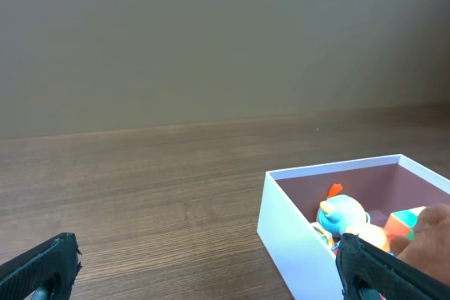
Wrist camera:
Find: distance between gripper tips and the plush at (438, 253). -> 8.8 inches.
